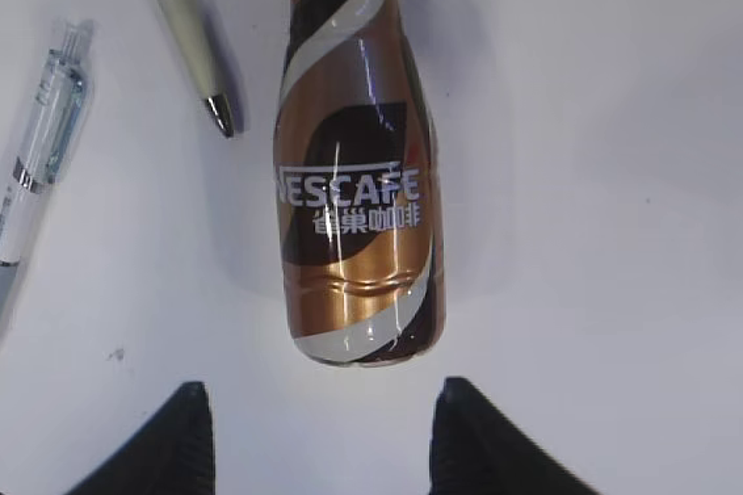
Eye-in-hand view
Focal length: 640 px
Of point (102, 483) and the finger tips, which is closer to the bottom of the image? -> point (102, 483)
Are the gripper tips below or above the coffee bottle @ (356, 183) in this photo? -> below
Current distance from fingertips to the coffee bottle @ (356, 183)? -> roughly 3.7 inches
